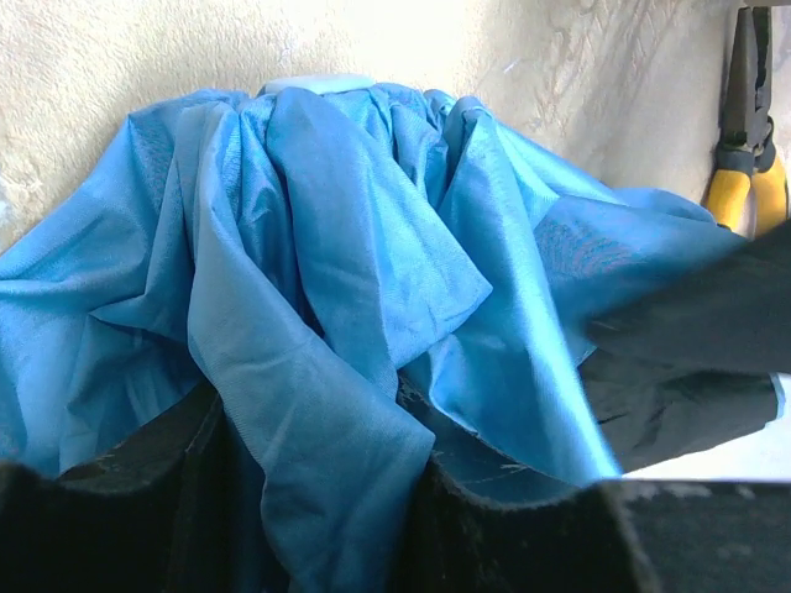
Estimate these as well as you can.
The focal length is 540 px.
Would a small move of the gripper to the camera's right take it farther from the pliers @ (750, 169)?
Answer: no
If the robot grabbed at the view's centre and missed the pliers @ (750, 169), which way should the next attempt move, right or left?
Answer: right
